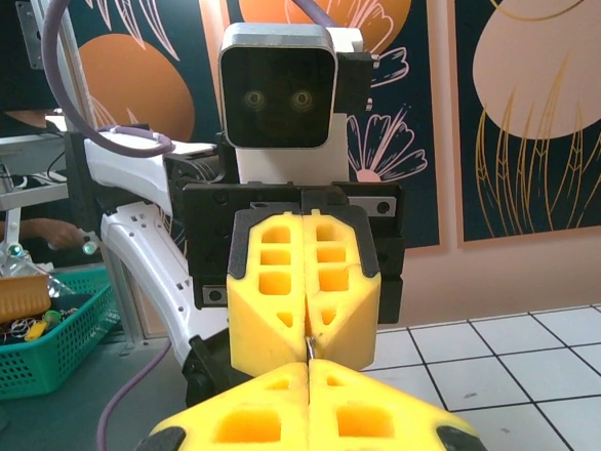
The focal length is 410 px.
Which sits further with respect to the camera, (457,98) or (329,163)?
(457,98)

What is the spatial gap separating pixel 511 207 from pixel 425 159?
0.577 ft

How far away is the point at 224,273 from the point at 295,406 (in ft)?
0.403

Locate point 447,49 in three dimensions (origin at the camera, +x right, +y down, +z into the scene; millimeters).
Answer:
(232, -278, 643)

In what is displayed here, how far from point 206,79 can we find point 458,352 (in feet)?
1.896

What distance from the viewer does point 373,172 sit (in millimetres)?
694

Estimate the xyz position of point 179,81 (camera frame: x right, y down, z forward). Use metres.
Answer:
(-0.198, -0.236, 0.667)

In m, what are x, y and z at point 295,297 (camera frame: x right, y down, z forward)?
(-0.001, 0.022, 0.121)

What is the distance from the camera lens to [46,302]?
70.5cm

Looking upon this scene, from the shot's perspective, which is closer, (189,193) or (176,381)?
(189,193)

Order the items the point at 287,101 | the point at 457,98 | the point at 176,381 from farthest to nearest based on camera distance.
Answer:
the point at 457,98 → the point at 176,381 → the point at 287,101

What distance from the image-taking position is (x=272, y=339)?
112mm

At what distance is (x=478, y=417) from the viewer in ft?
1.504

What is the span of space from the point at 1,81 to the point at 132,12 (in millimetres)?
298

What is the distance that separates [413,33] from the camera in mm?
638

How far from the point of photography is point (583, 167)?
0.683 metres

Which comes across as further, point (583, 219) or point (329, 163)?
point (583, 219)

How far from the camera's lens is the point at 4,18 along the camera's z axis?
716 mm

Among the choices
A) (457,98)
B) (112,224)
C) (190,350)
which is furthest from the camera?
(457,98)

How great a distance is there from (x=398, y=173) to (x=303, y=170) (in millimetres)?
533

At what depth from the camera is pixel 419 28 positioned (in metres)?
0.636

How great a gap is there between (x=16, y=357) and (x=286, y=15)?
2.132ft

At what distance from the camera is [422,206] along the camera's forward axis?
0.706 metres
